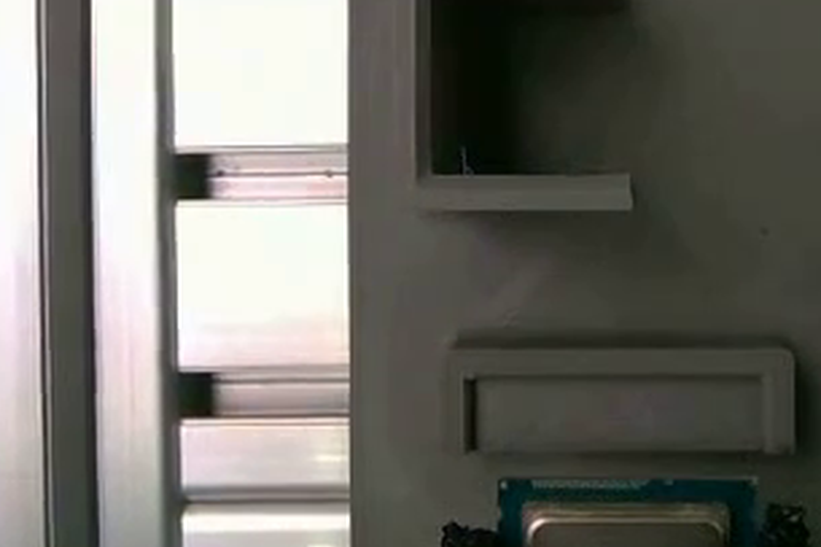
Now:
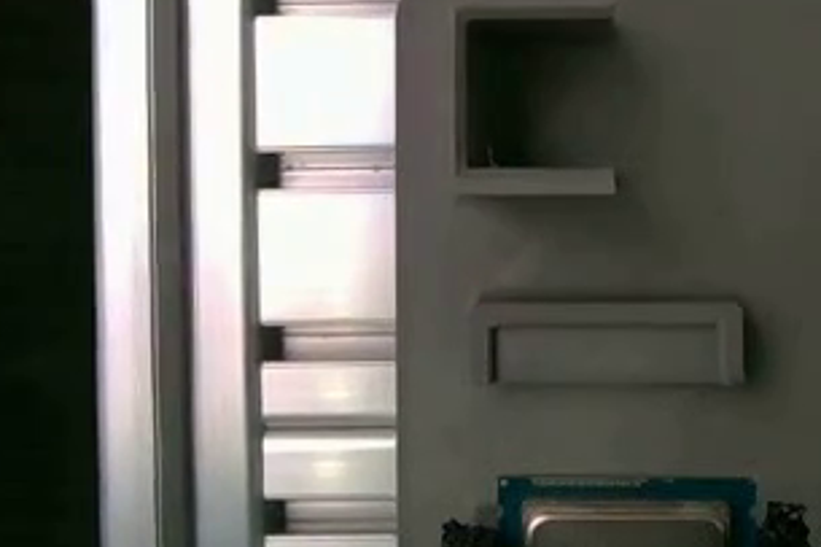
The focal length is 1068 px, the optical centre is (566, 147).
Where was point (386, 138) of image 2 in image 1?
[338, 137]
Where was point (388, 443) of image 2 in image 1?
[340, 521]
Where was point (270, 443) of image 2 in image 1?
[192, 520]
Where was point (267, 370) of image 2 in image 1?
[189, 429]
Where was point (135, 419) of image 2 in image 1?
[22, 477]
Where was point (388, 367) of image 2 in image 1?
[341, 425]
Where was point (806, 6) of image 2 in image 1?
out of view
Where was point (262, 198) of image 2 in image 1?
[181, 210]
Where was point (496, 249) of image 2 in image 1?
[476, 277]
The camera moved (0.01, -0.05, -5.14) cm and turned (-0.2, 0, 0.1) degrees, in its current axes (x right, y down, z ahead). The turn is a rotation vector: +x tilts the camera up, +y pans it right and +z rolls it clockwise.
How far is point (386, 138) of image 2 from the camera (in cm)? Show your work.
In image 1: (338, 137)
Lens distortion: small
With the camera's turn undone = (338, 137) rotated by (0.2, 0, -0.1) degrees = (338, 134)
Disparity in x = 338 - 386 = -48 px
Pixels from centre = 338 - 566 = -228 px
Depth = (focal length × move right - pixels from centre × move ahead) / disparity = (1068 × 0.01 - (-228) × (-5.14)) / (-48) = (10.68 - 1171.92) / (-48) = -1161.24 / (-48) = 24.2 cm
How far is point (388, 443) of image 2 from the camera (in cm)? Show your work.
In image 1: (340, 521)
Lens distortion: small
With the camera's turn undone = (340, 521) rotated by (0.2, 0, -0.1) degrees = (341, 517)
Disparity in y = 517 - 443 = 74 px
Pixels from centre = 517 - 147 = 370 px
Depth = (focal length × move down - pixels from centre × move ahead) / disparity = (1068 × (-0.05) - 370 × (-5.14)) / 74 = (-53.4 - (-1901.8)) / 74 = 1848.4 / 74 = 25.0 cm
